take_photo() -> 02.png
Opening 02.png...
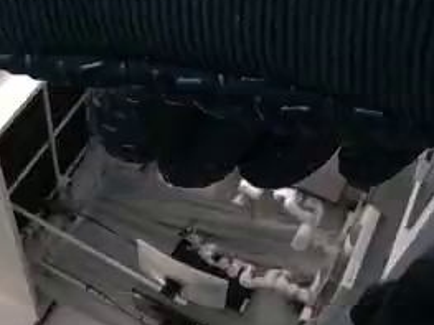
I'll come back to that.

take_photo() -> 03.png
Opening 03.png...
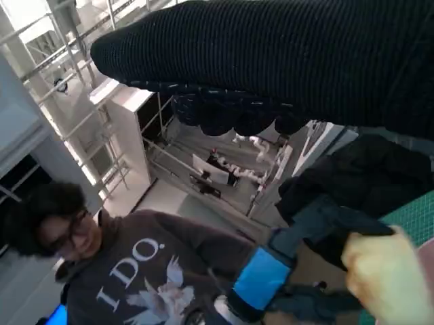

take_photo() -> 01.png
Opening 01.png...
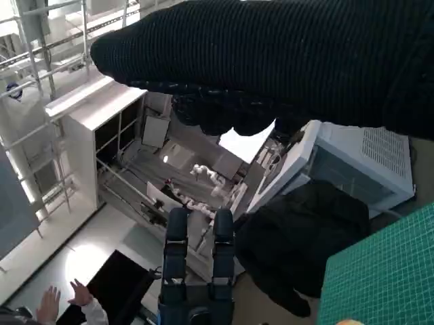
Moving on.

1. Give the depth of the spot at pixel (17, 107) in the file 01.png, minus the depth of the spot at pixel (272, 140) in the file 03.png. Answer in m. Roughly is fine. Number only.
-2.0
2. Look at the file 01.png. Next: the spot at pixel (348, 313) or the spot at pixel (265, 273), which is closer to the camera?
spot at pixel (348, 313)
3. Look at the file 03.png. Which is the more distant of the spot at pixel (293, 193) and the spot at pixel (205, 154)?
spot at pixel (205, 154)
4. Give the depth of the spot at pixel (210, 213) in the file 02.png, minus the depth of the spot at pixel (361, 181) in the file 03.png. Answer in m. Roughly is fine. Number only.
4.2
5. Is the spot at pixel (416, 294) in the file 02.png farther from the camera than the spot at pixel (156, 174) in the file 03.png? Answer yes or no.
no
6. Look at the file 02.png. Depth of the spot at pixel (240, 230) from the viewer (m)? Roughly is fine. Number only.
5.2
